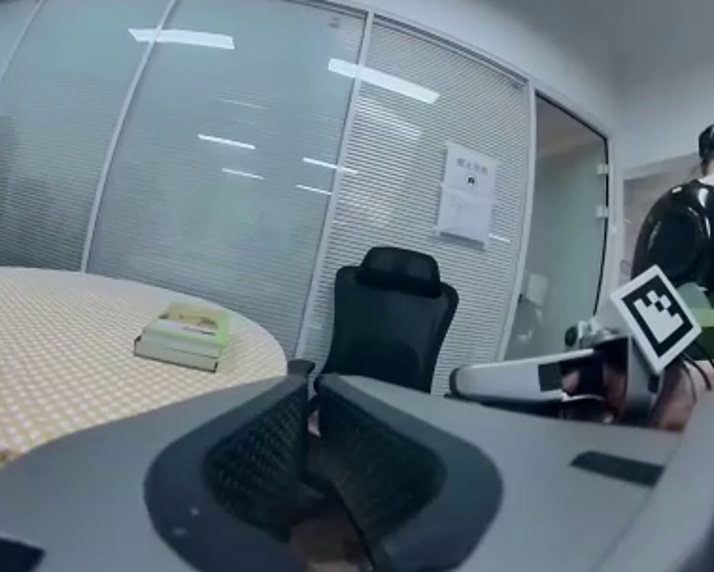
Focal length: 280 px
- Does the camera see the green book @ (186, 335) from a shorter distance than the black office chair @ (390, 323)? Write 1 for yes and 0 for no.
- 1
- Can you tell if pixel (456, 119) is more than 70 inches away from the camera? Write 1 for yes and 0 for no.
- 0
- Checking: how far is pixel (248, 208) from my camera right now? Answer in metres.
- 1.151 metres
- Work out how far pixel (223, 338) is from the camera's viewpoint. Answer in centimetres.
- 53.8 centimetres
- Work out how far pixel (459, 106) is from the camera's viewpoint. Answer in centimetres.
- 135.5 centimetres
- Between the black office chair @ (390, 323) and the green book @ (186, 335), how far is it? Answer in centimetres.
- 83.4 centimetres
